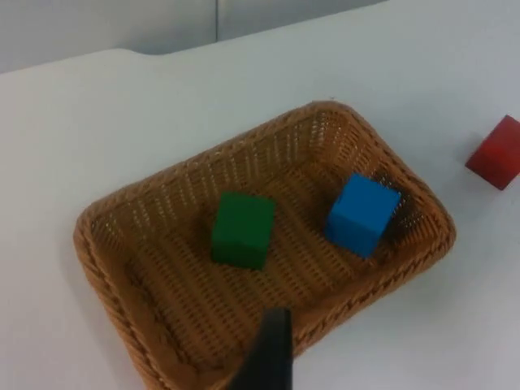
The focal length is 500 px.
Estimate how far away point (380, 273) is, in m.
0.43
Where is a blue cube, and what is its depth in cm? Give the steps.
Position in the image: (361, 211)
Opposite edges: (343, 246), (376, 183)
Span in pixels = √((376 - 343)² + (246 - 183)²) = 71 px
Physical span ≈ 6.7 cm
Distance from the camera = focal length · physical span / span in pixels = 500 · 6.7 / 71 = 47.2 cm
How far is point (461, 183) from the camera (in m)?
0.55
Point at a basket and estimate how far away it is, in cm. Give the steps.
Position in the image: (184, 312)
Opposite edges: (110, 317), (416, 176)
Span in pixels = √((416 - 110)² + (317 - 176)²) = 337 px
Physical span ≈ 29.2 cm
Distance from the camera = focal length · physical span / span in pixels = 500 · 29.2 / 337 = 43.3 cm
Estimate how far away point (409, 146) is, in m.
0.56
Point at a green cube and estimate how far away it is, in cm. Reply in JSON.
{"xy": [240, 233], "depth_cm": 41.9}
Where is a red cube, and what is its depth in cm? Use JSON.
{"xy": [496, 162], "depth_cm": 52.5}
